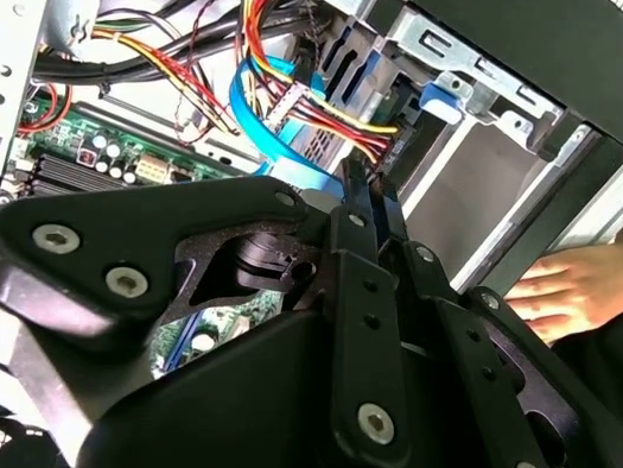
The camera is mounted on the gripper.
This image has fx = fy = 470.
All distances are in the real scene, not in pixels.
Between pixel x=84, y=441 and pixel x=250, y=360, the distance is 0.025 meters.
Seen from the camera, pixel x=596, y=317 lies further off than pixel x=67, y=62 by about 0.199 meters.
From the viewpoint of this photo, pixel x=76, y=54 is 0.242 meters away.
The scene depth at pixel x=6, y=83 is 0.151 meters.
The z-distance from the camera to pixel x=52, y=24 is 0.233 meters.
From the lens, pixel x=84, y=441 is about 0.058 meters away.
